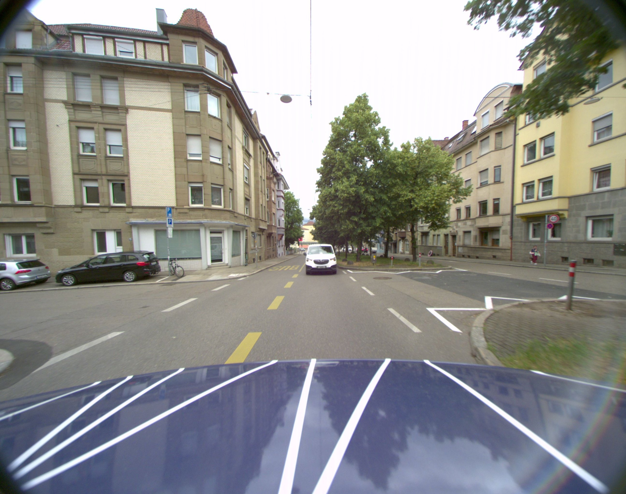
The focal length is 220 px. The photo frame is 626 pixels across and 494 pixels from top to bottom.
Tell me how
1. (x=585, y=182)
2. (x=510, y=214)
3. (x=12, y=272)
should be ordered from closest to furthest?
1. (x=12, y=272)
2. (x=585, y=182)
3. (x=510, y=214)

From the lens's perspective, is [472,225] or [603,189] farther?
[472,225]

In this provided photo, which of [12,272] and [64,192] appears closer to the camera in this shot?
[12,272]

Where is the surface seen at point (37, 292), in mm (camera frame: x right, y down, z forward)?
(-13814, 2140, 10986)

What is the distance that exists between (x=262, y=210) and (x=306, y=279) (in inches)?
650

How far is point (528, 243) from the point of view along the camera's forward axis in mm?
19001

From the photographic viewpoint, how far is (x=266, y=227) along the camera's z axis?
27130 mm

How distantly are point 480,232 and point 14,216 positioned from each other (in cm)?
3821

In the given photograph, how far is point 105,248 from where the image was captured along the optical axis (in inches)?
577

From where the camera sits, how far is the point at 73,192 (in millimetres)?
13932

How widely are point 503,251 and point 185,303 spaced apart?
27076 millimetres

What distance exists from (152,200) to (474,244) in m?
31.5

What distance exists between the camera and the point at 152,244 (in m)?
14.9

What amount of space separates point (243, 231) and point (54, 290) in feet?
38.1

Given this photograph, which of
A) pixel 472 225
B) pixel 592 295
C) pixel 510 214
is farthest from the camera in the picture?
pixel 472 225

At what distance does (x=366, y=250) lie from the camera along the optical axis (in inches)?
2524

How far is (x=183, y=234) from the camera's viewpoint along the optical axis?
1534cm

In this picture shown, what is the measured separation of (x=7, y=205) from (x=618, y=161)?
36.6 meters

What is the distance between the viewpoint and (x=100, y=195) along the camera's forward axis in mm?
17023

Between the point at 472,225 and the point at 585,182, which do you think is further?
the point at 472,225

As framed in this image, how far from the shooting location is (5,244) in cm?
1353

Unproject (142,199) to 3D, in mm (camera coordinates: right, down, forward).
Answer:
(-11408, -3315, 14610)

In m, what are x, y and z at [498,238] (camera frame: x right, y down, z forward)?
(18.77, -1.14, 22.39)
